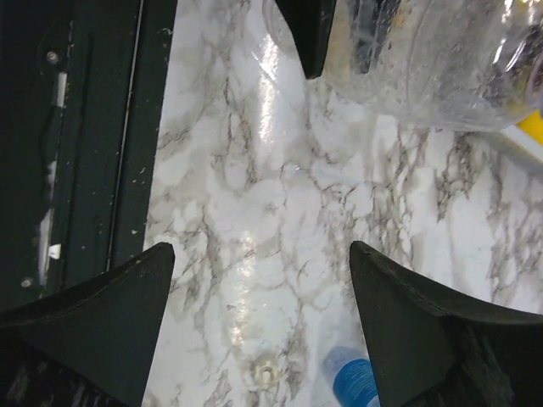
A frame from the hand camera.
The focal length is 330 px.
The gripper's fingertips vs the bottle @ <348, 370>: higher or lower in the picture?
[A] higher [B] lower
A
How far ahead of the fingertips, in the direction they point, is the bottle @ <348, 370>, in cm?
1.8 cm.
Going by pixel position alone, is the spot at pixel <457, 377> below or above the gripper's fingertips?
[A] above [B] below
B
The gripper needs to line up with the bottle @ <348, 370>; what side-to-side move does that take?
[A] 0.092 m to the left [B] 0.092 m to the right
B
